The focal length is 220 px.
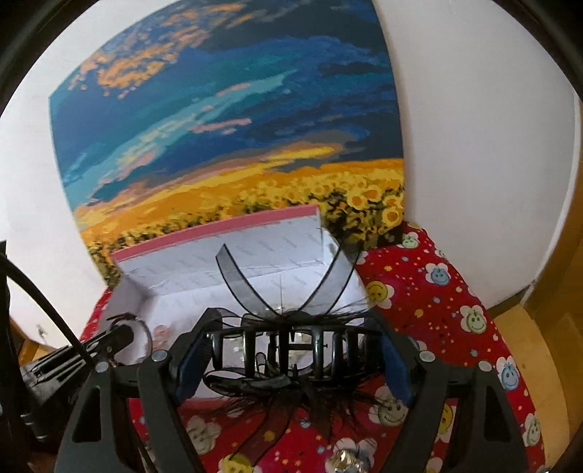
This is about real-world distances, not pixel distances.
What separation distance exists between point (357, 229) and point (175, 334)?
0.253 metres

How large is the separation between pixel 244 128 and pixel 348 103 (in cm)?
11.4

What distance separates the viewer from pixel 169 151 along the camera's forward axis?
0.680 feet

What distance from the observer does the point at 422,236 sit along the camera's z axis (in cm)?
28.5

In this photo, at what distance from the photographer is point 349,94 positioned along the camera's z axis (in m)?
0.189

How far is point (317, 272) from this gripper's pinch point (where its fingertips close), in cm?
14.0

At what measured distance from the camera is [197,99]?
0.182 metres

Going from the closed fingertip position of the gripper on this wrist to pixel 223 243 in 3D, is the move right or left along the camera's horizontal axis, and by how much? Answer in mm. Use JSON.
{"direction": "left", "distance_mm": 78}

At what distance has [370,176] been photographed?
0.238m

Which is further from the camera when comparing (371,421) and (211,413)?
(211,413)

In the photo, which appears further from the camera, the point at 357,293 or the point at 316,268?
the point at 316,268

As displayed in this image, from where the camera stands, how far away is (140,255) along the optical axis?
0.233 metres

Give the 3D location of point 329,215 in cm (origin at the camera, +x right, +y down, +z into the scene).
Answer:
(4.4, -4.3, 26.1)

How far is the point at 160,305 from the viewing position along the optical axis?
262mm

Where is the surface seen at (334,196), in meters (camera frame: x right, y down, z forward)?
(0.048, -0.064, 0.249)

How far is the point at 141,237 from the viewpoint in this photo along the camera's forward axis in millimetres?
257

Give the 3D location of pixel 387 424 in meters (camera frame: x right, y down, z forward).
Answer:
(0.072, 0.130, 0.120)

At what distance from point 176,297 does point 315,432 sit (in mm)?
239

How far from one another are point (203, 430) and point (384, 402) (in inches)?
5.97

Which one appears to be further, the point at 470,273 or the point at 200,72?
the point at 470,273

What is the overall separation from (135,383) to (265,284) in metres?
0.212

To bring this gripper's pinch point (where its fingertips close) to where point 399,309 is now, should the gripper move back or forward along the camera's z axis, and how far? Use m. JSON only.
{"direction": "forward", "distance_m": 0.074}

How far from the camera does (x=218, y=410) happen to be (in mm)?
149

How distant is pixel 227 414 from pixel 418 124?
400mm

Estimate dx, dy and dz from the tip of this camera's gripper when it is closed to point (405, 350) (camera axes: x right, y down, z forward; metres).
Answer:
(0.041, 0.001, -0.058)

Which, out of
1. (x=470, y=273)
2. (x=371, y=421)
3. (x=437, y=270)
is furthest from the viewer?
(x=470, y=273)

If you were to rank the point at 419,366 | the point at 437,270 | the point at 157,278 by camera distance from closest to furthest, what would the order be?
the point at 419,366
the point at 437,270
the point at 157,278
